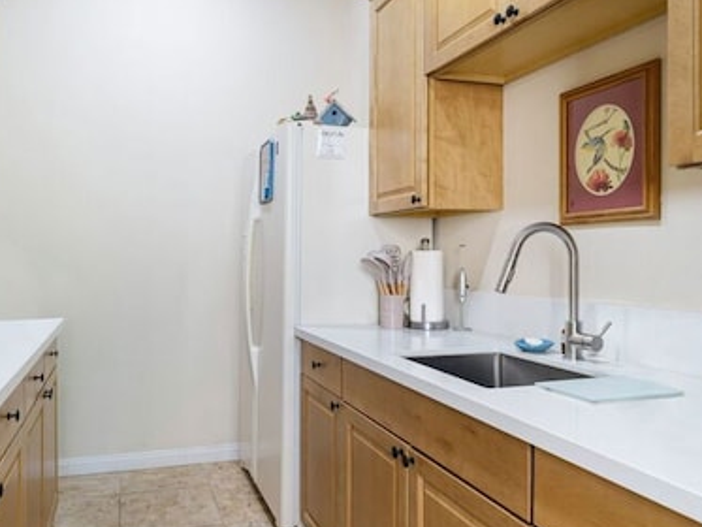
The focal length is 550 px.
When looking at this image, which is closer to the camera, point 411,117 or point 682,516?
point 682,516

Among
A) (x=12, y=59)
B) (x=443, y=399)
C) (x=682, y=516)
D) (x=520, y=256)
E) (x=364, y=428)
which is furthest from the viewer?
(x=12, y=59)

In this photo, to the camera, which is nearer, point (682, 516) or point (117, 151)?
point (682, 516)

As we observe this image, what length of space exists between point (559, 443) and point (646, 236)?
2.99 ft

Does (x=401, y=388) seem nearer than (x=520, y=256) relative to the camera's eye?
Yes

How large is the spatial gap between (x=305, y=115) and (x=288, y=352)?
1075 mm

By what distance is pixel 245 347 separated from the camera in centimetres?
312

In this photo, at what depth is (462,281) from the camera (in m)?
2.27

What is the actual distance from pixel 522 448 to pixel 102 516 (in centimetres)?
218

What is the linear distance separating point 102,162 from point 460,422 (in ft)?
8.12

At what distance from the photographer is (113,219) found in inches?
115

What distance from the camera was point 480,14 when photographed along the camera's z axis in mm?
1796

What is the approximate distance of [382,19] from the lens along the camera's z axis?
2.40m

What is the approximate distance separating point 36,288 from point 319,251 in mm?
1613

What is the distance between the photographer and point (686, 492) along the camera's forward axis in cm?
77

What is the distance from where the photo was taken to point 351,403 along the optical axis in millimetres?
1854

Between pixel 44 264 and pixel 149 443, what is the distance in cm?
117

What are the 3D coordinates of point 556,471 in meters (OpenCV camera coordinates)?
(0.34, 0.36, 1.01)

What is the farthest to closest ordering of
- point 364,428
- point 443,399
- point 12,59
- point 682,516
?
point 12,59 > point 364,428 > point 443,399 > point 682,516

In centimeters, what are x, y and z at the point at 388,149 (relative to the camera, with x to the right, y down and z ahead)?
(14, -48, 233)

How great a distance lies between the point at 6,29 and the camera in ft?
8.85

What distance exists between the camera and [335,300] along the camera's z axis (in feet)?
7.88

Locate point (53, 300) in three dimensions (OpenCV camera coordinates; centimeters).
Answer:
(-163, 20, 280)
